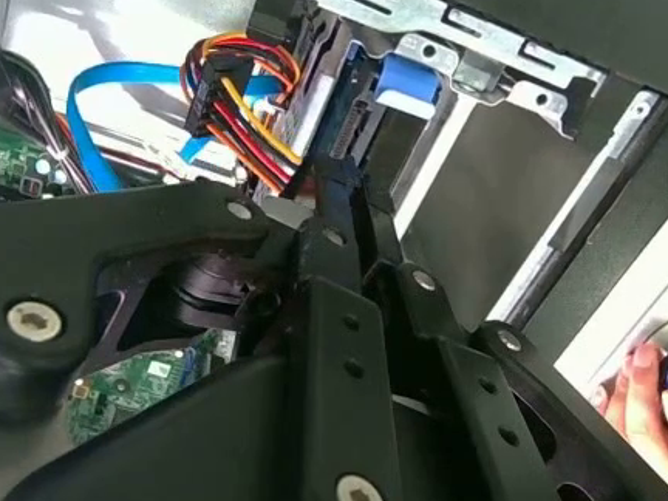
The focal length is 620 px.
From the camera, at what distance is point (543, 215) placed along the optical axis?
7.85 inches

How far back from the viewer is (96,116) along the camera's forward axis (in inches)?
12.81

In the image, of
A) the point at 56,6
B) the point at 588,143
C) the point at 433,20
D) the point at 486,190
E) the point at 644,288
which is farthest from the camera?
the point at 644,288

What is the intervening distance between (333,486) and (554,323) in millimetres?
150

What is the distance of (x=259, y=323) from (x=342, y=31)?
10.8cm

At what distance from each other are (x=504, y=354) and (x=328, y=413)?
0.055 meters

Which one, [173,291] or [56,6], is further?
[56,6]

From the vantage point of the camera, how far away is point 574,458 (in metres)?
0.102

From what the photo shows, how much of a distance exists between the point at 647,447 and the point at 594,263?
31.2 cm

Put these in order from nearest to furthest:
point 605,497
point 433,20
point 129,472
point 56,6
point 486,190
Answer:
point 129,472, point 605,497, point 433,20, point 486,190, point 56,6

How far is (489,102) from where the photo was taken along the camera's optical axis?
17.4 cm

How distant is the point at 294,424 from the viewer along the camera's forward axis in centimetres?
7.3

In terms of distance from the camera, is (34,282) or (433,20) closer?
(34,282)

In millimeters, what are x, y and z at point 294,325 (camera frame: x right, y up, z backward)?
(-6, -11, -92)

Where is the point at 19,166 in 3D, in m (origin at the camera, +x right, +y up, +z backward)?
(-0.168, 0.045, -0.317)

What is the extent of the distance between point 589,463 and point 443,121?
108 millimetres

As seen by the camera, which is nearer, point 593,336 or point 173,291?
point 173,291

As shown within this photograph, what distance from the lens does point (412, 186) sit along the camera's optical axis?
0.190 metres

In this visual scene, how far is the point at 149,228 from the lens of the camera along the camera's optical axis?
9.3 cm

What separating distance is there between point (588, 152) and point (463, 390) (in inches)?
4.57

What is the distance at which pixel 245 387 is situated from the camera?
0.261ft

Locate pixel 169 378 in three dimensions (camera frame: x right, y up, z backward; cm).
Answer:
(-11.0, -8.5, -40.6)

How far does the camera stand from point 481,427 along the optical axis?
3.29 inches
